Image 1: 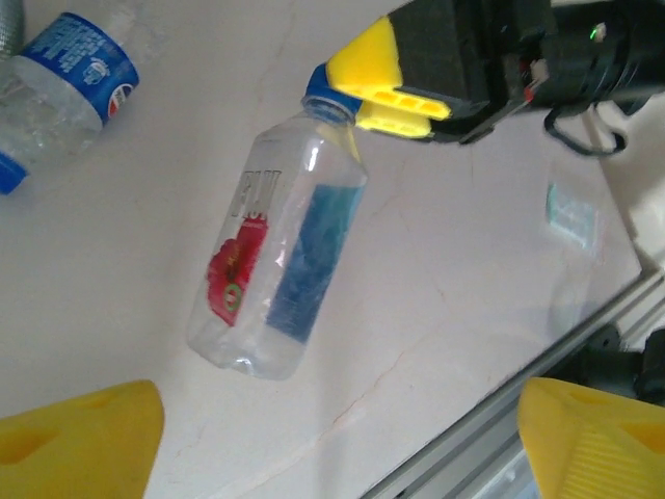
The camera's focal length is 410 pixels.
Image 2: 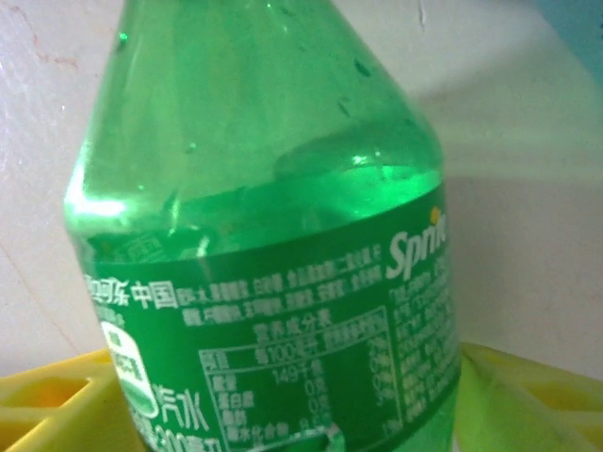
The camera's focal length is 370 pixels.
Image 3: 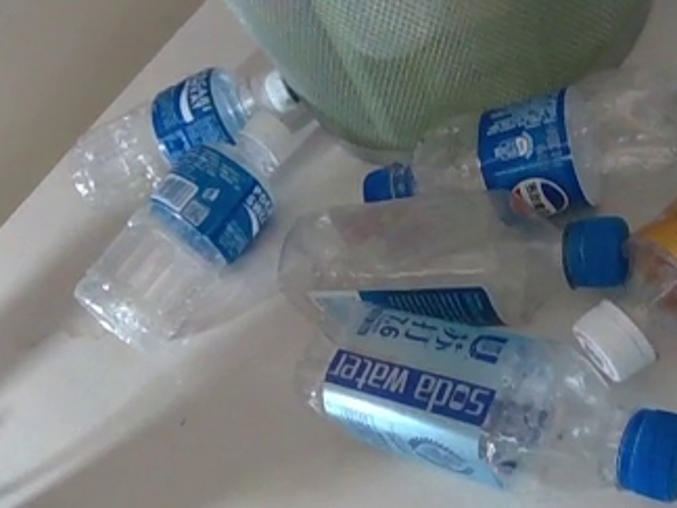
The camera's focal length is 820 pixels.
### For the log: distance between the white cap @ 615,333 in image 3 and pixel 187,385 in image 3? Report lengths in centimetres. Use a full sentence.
Going straight from the white cap @ 615,333 in image 3 to pixel 187,385 in image 3 covers 24.6 cm.

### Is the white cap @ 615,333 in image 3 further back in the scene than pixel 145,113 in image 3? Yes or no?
No

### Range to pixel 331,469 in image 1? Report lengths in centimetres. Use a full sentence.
Along the camera's viewing axis, pixel 331,469 in image 1 is 32.5 cm out.

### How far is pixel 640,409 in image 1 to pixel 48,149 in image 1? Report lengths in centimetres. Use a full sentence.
Going straight from pixel 640,409 in image 1 to pixel 48,149 in image 1 covers 29.5 cm.

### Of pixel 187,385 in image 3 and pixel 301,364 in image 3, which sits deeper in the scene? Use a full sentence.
Between pixel 301,364 in image 3 and pixel 187,385 in image 3, the one that lies farther from the camera is pixel 187,385 in image 3.

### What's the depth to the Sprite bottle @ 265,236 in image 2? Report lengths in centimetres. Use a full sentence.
Seen from the camera, the Sprite bottle @ 265,236 in image 2 lies at a depth of 5.5 cm.

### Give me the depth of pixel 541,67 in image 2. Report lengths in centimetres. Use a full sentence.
Pixel 541,67 in image 2 has a depth from the camera of 8.2 cm.

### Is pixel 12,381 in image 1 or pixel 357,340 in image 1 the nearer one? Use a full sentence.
Measured from the camera, the closer of pixel 12,381 in image 1 and pixel 357,340 in image 1 is pixel 12,381 in image 1.

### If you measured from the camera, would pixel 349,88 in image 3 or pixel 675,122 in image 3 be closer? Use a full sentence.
When pixel 349,88 in image 3 and pixel 675,122 in image 3 are compared by distance to the camera, the closer is pixel 675,122 in image 3.

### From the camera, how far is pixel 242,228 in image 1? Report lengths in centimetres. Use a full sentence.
Pixel 242,228 in image 1 appears at a camera distance of 19.5 cm.

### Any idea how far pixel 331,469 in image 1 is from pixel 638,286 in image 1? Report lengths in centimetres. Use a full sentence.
From pixel 331,469 in image 1 to pixel 638,286 in image 1 it is 58.5 cm.

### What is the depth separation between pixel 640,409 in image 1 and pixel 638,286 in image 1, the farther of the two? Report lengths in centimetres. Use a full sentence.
The depth gap between pixel 640,409 in image 1 and the farther pixel 638,286 in image 1 is 56.2 cm.

